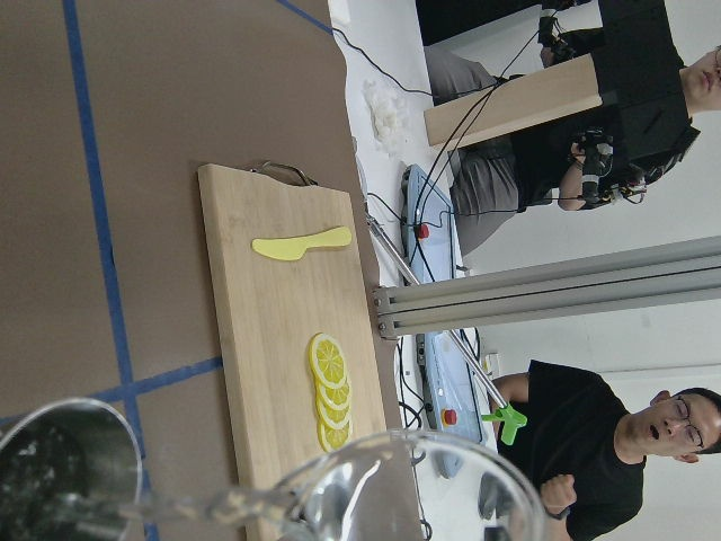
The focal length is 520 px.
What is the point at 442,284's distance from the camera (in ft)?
2.11

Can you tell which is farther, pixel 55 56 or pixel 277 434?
pixel 277 434

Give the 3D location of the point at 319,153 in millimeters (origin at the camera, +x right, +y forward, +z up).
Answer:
(-53, 646, 142)

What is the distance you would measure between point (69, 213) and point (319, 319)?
0.27 metres

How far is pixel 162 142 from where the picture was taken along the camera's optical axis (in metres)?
0.43

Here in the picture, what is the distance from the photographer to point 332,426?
52.9 cm

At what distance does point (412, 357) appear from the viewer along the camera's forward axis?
3.318 ft

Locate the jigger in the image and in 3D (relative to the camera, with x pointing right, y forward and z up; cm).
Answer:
(63, 472), at (-9.0, 15.7, -6.2)

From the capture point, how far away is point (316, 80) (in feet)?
2.19

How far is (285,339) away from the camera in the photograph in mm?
502

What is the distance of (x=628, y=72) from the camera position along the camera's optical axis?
1.09 m

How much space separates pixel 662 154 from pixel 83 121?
1090mm

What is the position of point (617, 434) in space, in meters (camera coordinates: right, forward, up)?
(0.765, 1.555, -0.496)

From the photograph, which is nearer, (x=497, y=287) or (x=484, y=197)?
(x=497, y=287)

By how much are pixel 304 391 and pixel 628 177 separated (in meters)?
0.97

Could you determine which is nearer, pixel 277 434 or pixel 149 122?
pixel 149 122

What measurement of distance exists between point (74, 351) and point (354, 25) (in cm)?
90.9

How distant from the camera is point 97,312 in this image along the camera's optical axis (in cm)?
35.8
